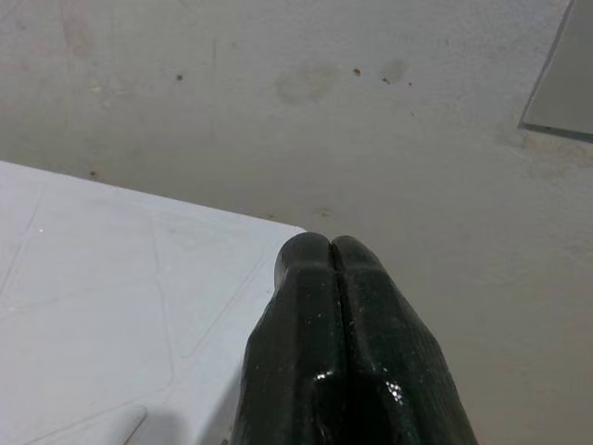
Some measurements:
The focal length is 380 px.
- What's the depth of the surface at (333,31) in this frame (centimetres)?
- The camera is 41.2cm from the surface at (333,31).
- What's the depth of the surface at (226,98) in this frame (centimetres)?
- The camera is 48.3cm from the surface at (226,98).
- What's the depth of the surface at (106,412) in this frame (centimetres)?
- The camera is 20.8cm from the surface at (106,412).
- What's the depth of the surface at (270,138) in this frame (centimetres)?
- The camera is 48.7cm from the surface at (270,138).
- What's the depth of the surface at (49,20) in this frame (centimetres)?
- The camera is 51.5cm from the surface at (49,20).
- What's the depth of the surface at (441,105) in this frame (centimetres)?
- The camera is 40.9cm from the surface at (441,105).
